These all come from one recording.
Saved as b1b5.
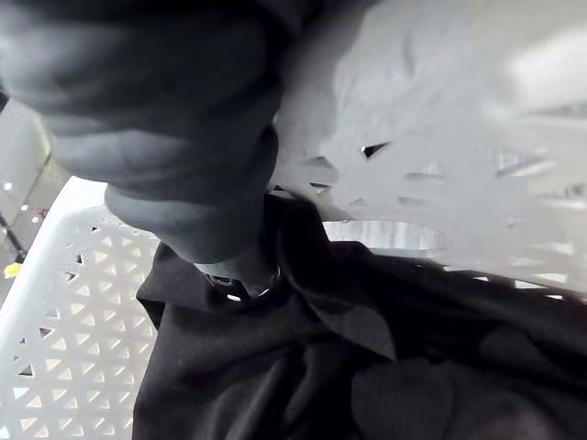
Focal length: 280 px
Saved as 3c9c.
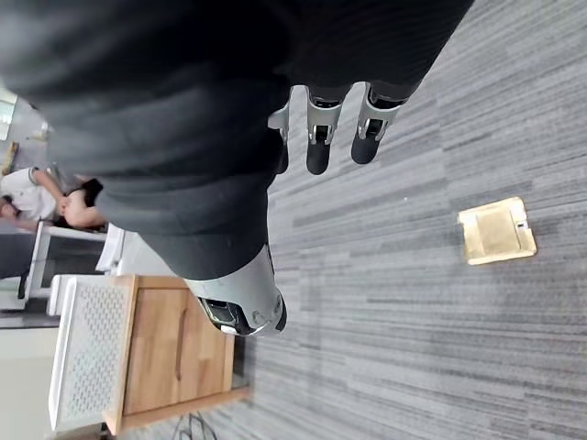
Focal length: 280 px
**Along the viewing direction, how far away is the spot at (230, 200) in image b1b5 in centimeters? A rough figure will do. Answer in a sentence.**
Its depth is about 6 cm.

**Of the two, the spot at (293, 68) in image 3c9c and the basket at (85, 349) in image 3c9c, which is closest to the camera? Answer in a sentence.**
It looks like the spot at (293, 68) in image 3c9c is nearer.

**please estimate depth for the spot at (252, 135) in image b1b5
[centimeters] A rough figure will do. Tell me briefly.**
Somewhere near 6 cm.

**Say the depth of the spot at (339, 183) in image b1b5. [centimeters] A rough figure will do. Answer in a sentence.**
I'd estimate 7 cm.

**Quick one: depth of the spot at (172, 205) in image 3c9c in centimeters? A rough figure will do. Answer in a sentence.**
I'd say 7 cm.

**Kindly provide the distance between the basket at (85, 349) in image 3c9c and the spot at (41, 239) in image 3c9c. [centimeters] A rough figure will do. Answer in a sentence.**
It comes to 136 cm.

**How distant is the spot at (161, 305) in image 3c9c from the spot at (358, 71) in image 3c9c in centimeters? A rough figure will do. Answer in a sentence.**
My estimate is 90 cm.

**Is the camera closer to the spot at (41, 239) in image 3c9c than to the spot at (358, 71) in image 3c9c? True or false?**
False.

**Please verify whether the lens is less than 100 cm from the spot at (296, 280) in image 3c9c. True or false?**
True.

